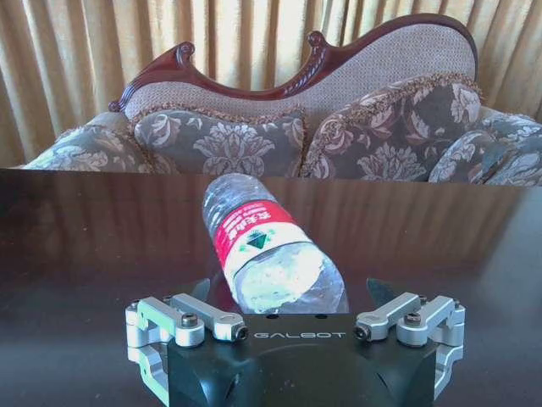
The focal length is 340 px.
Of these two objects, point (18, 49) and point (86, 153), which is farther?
point (18, 49)

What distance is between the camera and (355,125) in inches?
52.99

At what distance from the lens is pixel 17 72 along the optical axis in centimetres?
183.9

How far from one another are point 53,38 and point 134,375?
7.191 feet

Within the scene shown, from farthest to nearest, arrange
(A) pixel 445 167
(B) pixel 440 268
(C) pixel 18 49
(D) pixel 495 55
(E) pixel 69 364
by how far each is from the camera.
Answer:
(D) pixel 495 55
(C) pixel 18 49
(A) pixel 445 167
(B) pixel 440 268
(E) pixel 69 364

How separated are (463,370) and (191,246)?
22.9cm

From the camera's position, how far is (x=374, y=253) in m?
0.32

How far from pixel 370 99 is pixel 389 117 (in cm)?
10.6

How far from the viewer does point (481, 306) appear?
0.870ft

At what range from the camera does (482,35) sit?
203.4 cm

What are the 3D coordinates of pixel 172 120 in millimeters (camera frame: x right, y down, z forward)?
(-381, -332, 1272)

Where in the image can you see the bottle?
(271, 258)

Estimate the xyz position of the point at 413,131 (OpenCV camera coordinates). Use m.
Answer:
(0.583, -0.313, 1.368)

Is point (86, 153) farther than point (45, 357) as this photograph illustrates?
Yes

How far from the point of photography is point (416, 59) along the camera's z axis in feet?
4.79

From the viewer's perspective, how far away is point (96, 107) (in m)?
2.01

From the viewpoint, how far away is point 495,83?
2153 millimetres

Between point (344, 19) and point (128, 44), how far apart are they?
1.23m
